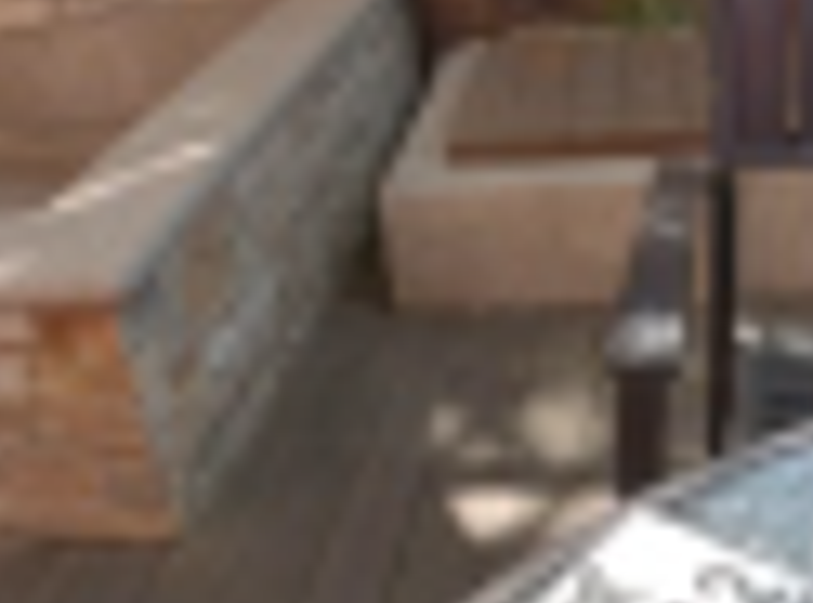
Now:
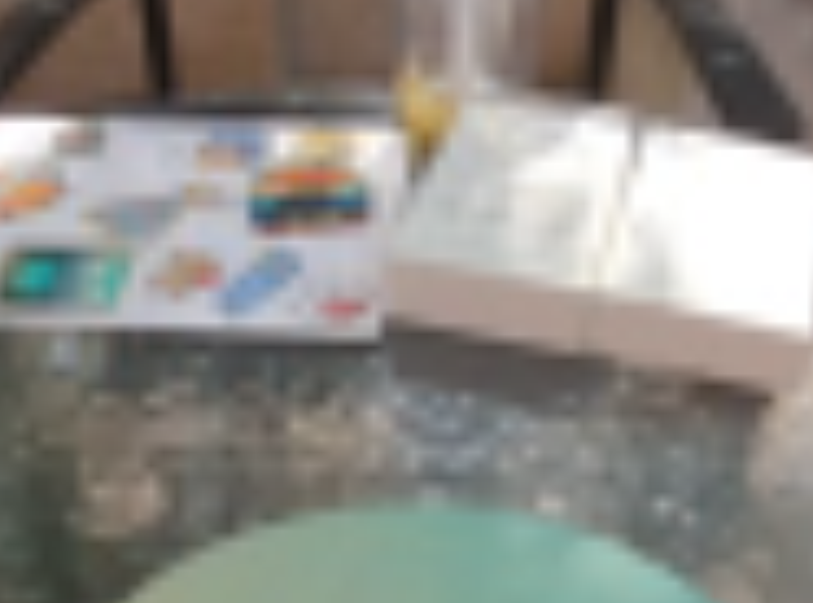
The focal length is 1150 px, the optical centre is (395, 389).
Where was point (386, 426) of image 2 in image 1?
out of view
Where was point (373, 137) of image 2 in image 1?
out of view
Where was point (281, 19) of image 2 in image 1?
hidden
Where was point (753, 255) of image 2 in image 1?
out of view
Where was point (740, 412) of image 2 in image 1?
out of view
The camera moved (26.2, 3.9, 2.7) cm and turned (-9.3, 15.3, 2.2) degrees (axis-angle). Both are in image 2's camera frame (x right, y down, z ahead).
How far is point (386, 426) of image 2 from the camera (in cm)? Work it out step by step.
Match in image 1: out of view, so can't triangulate
Estimated depth ≈ 37.3 cm
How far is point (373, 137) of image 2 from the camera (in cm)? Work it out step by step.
Match in image 1: out of view, so can't triangulate
Estimated depth ≈ 51.1 cm
